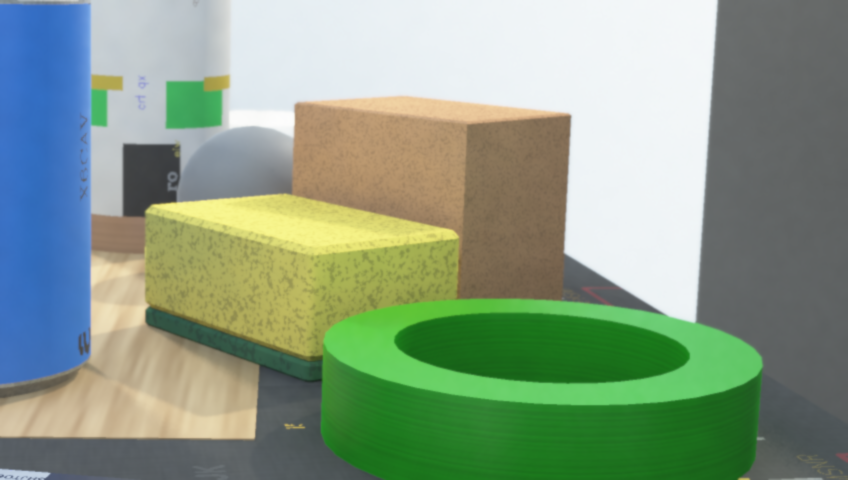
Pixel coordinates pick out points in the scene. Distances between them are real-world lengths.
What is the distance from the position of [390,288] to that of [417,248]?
0.015 metres

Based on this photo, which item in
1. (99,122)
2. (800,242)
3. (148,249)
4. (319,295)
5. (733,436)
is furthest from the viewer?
(800,242)

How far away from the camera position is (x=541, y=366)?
44.5 centimetres

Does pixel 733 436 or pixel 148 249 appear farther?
pixel 148 249

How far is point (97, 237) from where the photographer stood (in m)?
0.636

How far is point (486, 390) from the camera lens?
0.360 metres

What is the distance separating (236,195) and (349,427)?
0.676ft

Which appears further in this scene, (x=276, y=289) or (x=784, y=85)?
(x=784, y=85)

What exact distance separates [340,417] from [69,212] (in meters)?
0.102

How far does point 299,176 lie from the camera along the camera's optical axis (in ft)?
1.772

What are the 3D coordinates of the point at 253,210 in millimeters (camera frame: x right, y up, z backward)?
(-55, 9, -504)

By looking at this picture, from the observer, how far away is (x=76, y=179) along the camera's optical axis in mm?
430

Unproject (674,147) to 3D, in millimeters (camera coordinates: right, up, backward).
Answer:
(537, 198, -3374)

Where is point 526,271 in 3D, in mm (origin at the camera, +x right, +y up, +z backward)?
(34, -11, -527)

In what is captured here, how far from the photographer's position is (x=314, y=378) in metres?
0.449

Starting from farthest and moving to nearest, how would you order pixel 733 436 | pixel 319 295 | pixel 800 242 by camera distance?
pixel 800 242 → pixel 319 295 → pixel 733 436

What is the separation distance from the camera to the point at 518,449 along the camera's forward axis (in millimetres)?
353

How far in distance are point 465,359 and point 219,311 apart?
0.084 metres

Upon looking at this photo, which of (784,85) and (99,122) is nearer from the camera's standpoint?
(99,122)

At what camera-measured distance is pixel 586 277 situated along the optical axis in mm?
622

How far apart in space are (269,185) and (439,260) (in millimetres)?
117

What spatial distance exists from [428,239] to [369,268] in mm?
24

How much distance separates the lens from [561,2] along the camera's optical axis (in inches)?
138.56
